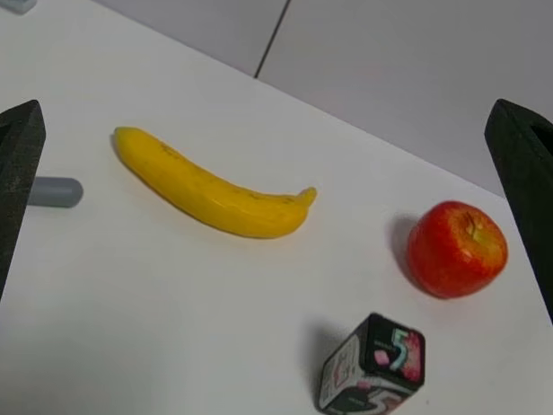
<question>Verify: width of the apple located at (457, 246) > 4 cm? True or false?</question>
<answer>True</answer>
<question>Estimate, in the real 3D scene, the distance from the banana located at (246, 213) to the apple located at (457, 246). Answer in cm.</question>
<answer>Roughly 17.9 cm</answer>
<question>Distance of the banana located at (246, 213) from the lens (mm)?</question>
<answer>Roughly 498 mm</answer>
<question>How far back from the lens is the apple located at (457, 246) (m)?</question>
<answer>Roughly 0.490 m</answer>
